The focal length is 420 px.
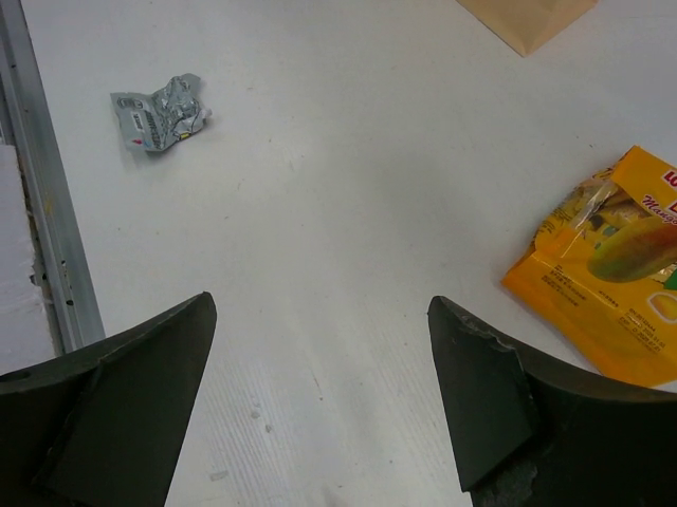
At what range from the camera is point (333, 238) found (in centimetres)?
37.9

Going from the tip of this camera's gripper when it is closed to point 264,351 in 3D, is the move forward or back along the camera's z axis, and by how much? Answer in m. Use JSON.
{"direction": "forward", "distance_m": 0.202}

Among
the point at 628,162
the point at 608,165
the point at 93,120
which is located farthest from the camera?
the point at 93,120

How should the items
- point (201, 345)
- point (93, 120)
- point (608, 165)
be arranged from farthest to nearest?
point (93, 120), point (608, 165), point (201, 345)

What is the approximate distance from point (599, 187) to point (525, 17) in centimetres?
18.8

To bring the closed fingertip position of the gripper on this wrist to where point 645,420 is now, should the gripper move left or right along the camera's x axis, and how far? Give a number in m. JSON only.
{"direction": "right", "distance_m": 0.041}

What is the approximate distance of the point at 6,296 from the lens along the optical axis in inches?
14.55

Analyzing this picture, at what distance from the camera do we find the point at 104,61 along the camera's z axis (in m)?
0.447

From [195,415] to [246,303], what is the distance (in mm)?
100

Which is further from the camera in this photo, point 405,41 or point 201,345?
point 405,41

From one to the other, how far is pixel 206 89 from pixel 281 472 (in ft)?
1.232

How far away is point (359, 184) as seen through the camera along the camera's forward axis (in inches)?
15.51

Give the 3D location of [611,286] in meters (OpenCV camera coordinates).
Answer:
(0.199, 0.020, 0.299)

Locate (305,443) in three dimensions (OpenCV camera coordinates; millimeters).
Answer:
(-27, 146, 329)

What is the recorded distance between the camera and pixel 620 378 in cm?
31.8

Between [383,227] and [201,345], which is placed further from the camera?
[383,227]

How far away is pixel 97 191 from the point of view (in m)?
0.401

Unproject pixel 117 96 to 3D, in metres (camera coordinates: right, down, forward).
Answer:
(-0.232, -0.171, 0.430)

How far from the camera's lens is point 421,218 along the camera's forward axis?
1.254 ft

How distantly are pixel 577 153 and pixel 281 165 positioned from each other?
0.285 metres

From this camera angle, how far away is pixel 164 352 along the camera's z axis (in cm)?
10.7

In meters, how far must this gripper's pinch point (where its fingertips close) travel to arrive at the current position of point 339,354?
0.209

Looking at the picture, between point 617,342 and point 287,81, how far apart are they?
1.250ft

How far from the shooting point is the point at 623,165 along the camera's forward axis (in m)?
0.331

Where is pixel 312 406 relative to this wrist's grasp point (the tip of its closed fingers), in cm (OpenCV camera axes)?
(-1.5, 10.3, 18.8)

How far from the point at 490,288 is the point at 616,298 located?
0.309 ft

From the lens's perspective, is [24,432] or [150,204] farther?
[150,204]
